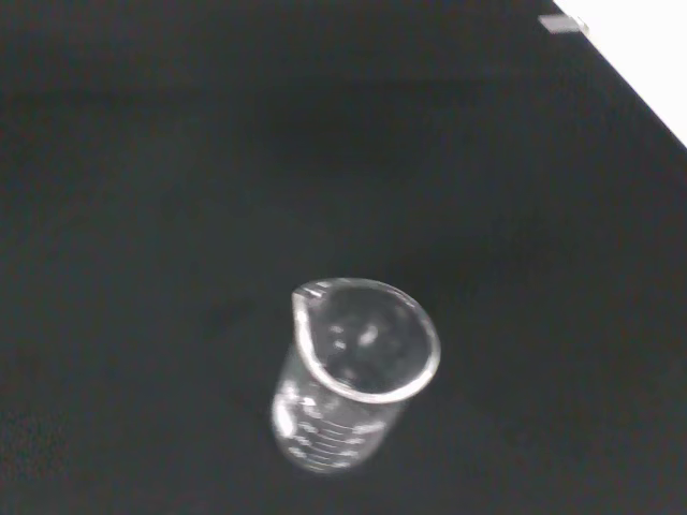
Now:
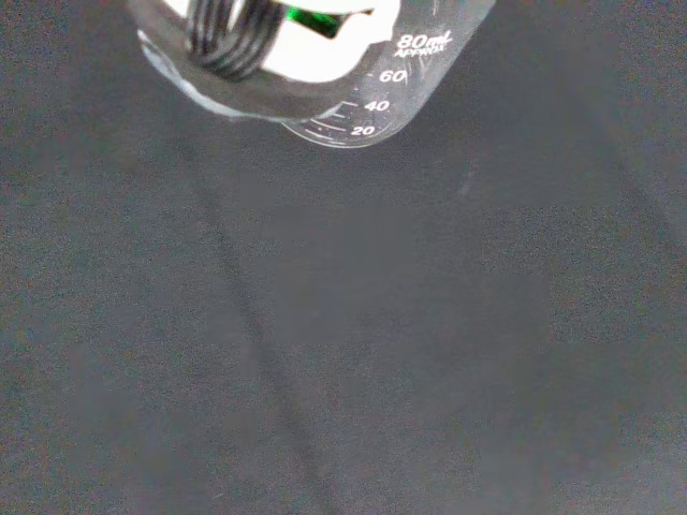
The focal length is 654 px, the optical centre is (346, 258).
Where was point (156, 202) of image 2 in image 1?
out of view
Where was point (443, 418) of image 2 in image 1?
out of view
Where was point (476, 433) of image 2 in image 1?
out of view
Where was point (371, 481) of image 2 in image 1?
out of view
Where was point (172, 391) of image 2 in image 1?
out of view
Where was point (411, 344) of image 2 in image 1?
out of view
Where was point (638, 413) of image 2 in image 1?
out of view
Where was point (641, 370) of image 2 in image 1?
out of view
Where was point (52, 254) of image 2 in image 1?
out of view
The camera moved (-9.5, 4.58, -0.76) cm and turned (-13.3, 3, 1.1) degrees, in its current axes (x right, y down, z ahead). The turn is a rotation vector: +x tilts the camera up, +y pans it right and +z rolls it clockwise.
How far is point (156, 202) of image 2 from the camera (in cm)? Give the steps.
In image 1: out of view, so can't triangulate
Depth by eye ≈ 26.6 cm
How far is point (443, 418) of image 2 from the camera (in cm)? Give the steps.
In image 1: out of view, so can't triangulate
Depth by eye ≈ 26.1 cm
